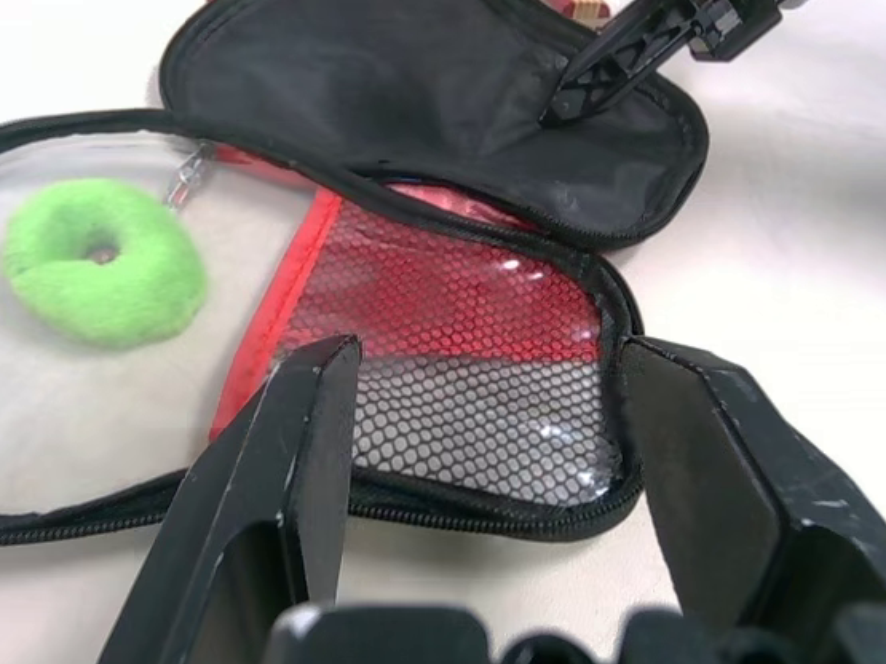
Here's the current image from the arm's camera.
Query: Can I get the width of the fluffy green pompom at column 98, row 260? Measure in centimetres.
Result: 6.5
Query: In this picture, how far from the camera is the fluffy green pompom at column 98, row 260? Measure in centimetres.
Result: 19.6
